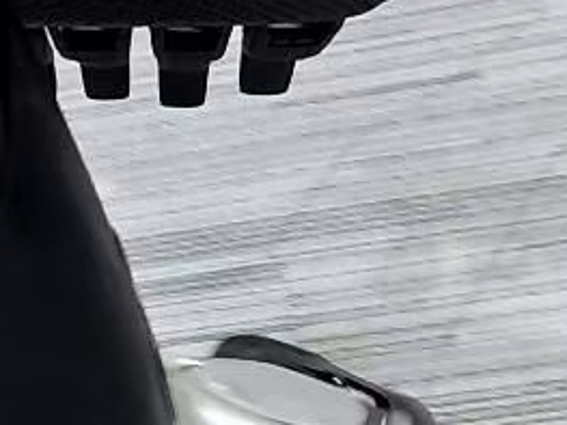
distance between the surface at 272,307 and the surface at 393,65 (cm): 28.6
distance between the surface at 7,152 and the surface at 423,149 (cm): 65.8
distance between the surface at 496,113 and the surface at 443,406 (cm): 29.5
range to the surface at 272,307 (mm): 634
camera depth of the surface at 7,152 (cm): 5.7
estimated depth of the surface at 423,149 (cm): 69.3
